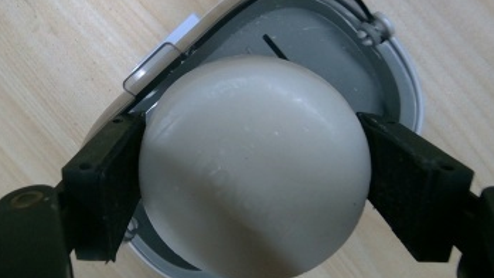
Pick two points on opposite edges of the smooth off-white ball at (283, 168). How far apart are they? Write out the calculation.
True size ~ 5.9 cm
Edges: (139, 168), (370, 168)
Size in pixels = 370 - 139 = 231 px
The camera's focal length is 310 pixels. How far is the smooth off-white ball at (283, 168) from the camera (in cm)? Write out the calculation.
Distance from the camera = focal length * true size / size in pixels = 310 * 5.9 / 231 = 7.9 cm
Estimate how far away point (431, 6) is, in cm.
14.3
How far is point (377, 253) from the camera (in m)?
0.169
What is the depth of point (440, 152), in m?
0.072
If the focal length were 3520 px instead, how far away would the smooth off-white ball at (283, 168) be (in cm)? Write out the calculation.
Distance from the camera = focal length * true size / size in pixels = 3520 * 5.9 / 231 = 89.9 cm
